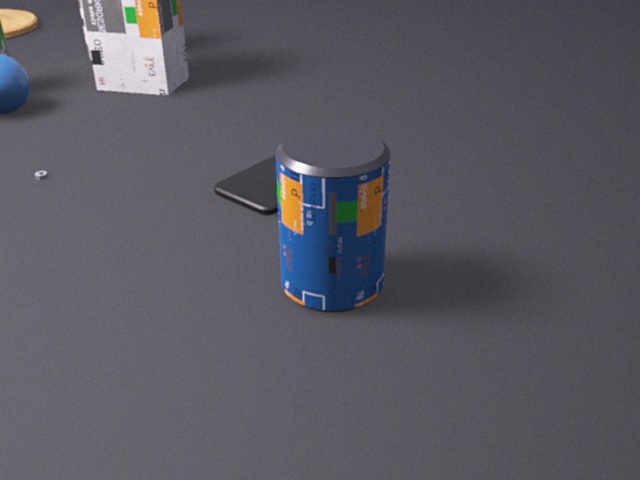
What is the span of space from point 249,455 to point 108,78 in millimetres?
613

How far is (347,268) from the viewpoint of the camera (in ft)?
1.494

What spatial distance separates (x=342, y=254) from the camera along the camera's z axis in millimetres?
449

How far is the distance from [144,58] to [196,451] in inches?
22.69

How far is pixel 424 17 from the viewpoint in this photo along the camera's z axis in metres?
1.158

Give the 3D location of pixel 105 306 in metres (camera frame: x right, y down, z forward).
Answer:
(-0.150, 0.047, 0.485)

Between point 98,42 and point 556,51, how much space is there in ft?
2.053

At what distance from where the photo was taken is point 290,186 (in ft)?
1.429

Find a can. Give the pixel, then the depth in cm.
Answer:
(332,216), 43.3 cm

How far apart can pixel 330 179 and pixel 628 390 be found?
0.715 ft

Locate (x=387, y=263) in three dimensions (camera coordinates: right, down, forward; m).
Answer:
(0.052, 0.018, 0.530)

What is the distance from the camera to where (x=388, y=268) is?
524mm

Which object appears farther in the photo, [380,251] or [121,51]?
[121,51]

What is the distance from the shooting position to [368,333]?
1.506ft

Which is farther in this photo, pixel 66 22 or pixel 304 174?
pixel 66 22

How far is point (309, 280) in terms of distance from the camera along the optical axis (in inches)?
18.25

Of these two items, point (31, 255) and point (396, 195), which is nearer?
point (31, 255)

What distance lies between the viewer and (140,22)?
80.3cm
